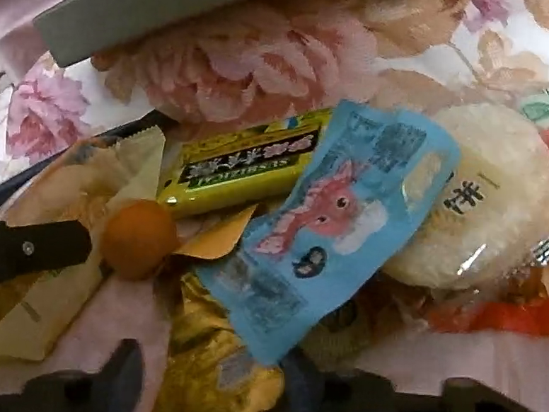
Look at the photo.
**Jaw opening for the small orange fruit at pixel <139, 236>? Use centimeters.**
3.5 cm.

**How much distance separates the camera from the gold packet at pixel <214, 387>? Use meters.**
0.149 m.

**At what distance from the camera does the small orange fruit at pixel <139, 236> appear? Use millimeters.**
222 mm.

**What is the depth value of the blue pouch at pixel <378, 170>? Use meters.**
0.150 m.

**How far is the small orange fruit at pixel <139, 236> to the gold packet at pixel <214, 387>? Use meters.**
0.090 m.

